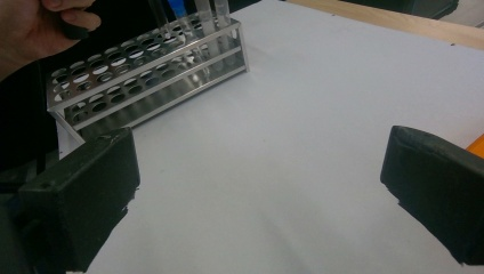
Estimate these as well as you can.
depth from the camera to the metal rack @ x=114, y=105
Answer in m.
0.295 m.
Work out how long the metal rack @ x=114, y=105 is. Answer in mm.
242 mm.
